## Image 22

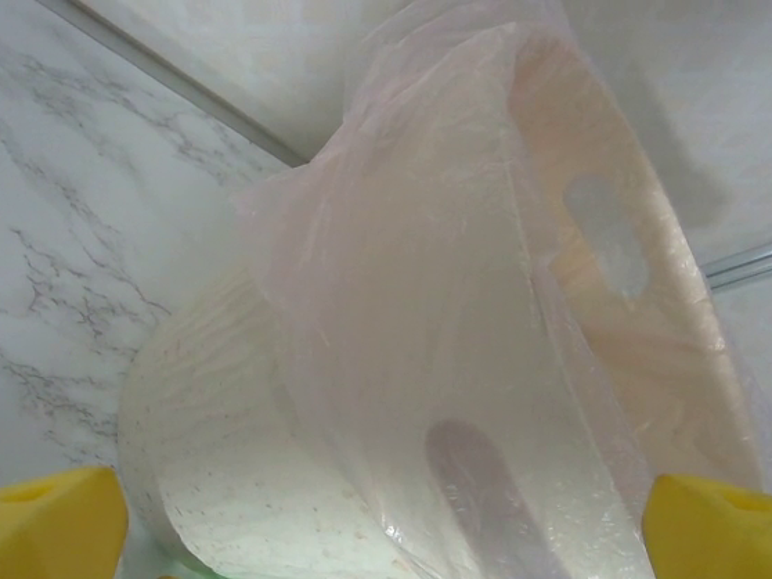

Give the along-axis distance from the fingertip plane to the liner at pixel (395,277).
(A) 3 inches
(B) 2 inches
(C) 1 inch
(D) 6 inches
(A)
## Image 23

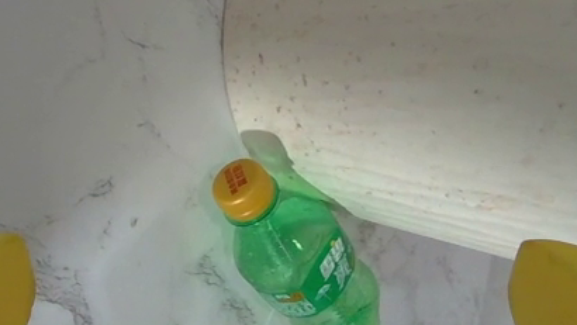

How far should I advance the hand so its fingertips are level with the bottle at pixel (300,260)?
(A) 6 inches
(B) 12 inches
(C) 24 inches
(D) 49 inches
(A)
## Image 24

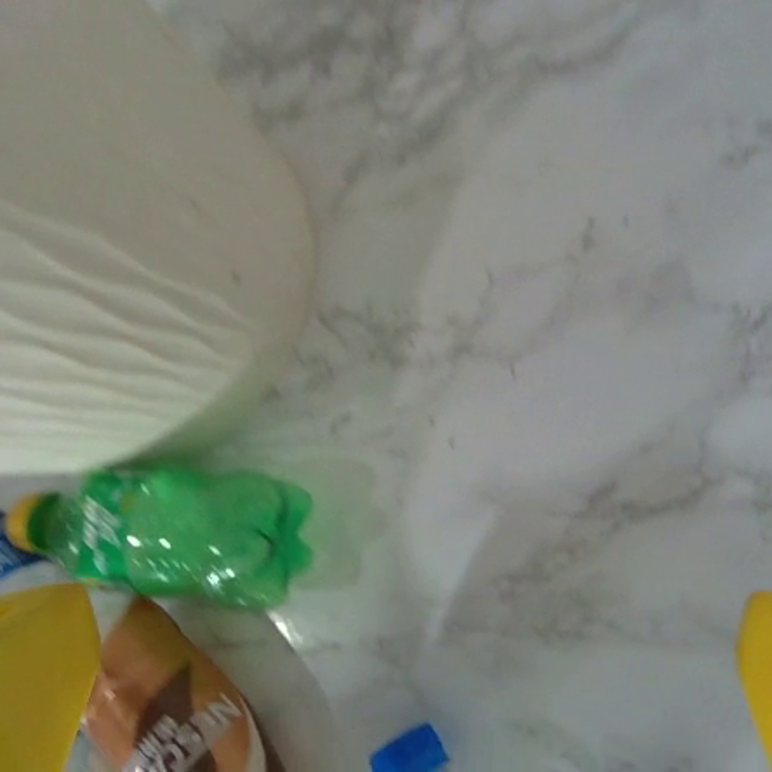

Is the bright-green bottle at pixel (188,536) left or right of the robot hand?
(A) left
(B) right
(A)
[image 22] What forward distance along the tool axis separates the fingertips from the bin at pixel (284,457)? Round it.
4 inches
